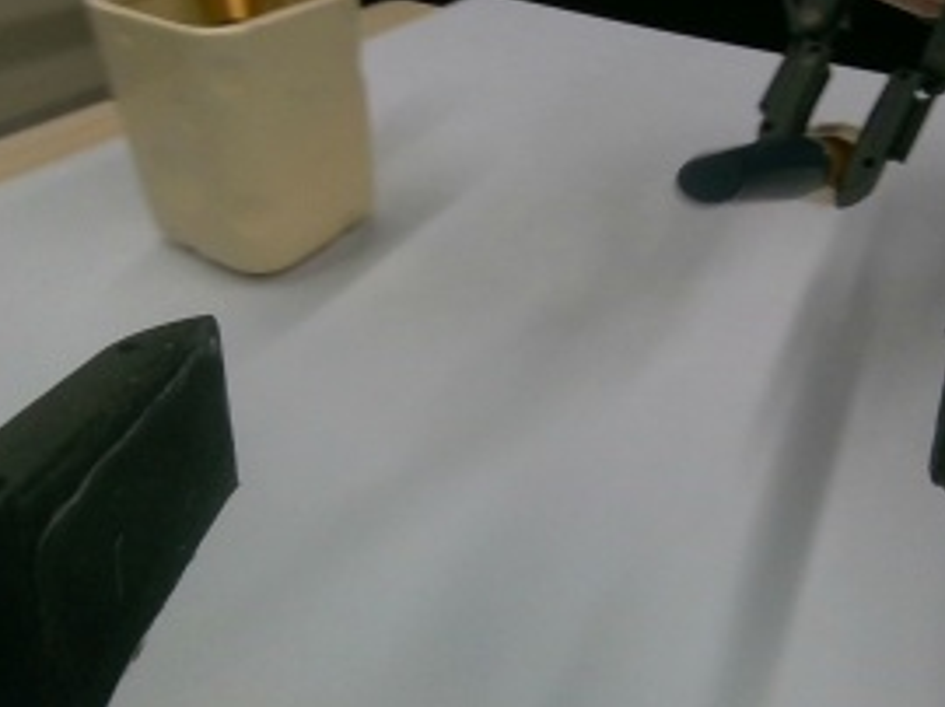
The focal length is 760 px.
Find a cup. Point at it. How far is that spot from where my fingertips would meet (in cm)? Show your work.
Where the fingertips would meet: pixel (569, 344), depth ≈ 11.4 cm
Cup: pixel (239, 96), depth ≈ 27.3 cm
Forward = object depth − fingertip depth = 27.3 − 11.4 = 15.9 cm
Right of the fingertips ≈ -10.5 cm
Down from the fingertips ≈ -7.9 cm
Straight-line distance = √(forward² + right² + down²) = √(15.9² + (-10.5)² + (-7.9)²) = 20.6 cm
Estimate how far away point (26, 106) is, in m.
1.47
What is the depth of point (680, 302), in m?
0.32
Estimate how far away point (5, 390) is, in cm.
27.0
